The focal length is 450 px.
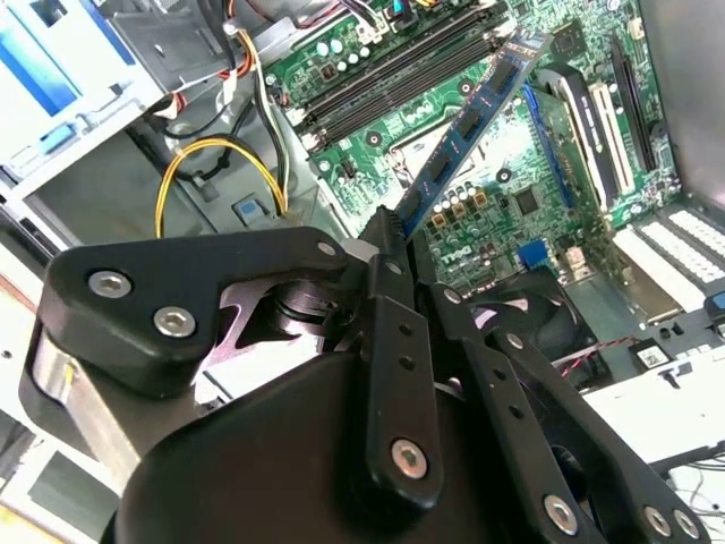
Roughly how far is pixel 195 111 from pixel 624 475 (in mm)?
343

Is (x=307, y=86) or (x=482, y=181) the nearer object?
(x=307, y=86)

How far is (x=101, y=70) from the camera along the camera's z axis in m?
0.171

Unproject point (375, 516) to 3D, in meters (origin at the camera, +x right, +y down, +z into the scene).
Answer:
(0.002, 0.035, 0.063)

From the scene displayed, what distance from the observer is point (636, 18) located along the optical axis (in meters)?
0.292

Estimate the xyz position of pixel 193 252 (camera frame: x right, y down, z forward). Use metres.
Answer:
(-0.034, -0.003, 0.091)

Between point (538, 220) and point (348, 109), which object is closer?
point (348, 109)

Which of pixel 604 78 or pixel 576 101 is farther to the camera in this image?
pixel 604 78

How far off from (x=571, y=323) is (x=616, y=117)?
0.162 metres

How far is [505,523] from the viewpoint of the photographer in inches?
2.73

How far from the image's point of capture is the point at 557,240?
0.374m

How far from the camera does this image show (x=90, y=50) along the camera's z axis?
0.167 m

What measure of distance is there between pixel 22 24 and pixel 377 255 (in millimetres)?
159

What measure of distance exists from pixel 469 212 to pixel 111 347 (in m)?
0.329

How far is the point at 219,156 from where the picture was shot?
355 millimetres

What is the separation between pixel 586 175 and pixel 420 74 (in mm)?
129

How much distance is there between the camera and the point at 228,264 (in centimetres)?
9.3

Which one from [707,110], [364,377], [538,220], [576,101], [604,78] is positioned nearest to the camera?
[364,377]

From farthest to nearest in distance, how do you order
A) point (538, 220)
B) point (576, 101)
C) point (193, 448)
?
point (538, 220) > point (576, 101) > point (193, 448)

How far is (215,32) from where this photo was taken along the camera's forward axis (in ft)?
0.802

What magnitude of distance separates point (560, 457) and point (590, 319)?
9.51 inches

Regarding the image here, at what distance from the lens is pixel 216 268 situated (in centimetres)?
9.1

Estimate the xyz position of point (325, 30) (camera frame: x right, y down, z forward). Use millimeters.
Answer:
(-24, -161, 302)
